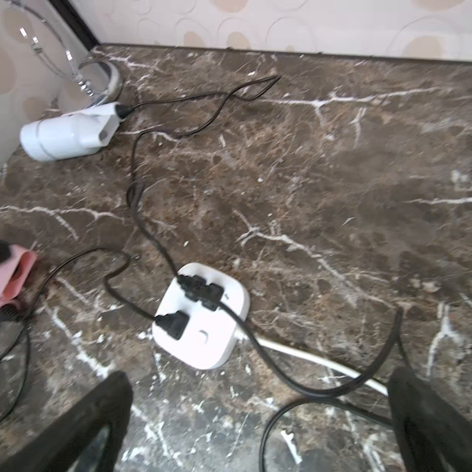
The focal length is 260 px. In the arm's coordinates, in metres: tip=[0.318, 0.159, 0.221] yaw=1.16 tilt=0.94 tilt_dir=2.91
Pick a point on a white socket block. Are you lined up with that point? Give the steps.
White socket block: pixel (202, 348)
Where the gripper would land, going straight down: (305, 377)
Offset right in the picture ≈ -0.107 m
Offset up in the picture ≈ 0.025 m
Picture right, in the arm's axes = (cos(yaw), sin(yaw)) = (cos(1.16), sin(1.16)) = (0.399, 0.917)
Picture up, in the arm's axes = (-sin(yaw), cos(yaw)) = (-0.917, 0.399)
Move = offset right * picture right + offset up * picture up = -0.107 * (0.399, 0.917) + 0.025 * (-0.917, 0.399) = (-0.066, -0.088) m
Goal = tip + move = (0.318, 0.159) + (-0.066, -0.088) = (0.252, 0.071) m
Length of the move = sqrt((-0.066)^2 + (-0.088)^2) = 0.110 m
Lined up (within 0.02 m)? 0.110 >= 0.02, so no
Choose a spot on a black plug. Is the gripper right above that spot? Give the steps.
Black plug: pixel (174, 321)
Where the gripper would land, going straight down: (305, 377)
Offset right in the picture ≈ -0.138 m
Offset up in the picture ≈ 0.050 m
Picture right, in the arm's axes = (cos(yaw), sin(yaw)) = (cos(1.16), sin(1.16)) = (0.399, 0.917)
Picture up, in the arm's axes = (-sin(yaw), cos(yaw)) = (-0.917, 0.399)
Move = offset right * picture right + offset up * picture up = -0.138 * (0.399, 0.917) + 0.050 * (-0.917, 0.399) = (-0.101, -0.107) m
Goal = tip + move = (0.318, 0.159) + (-0.101, -0.107) = (0.217, 0.052) m
Length of the move = sqrt((-0.101)^2 + (-0.107)^2) = 0.147 m
Lined up (within 0.02 m)? 0.147 >= 0.02, so no
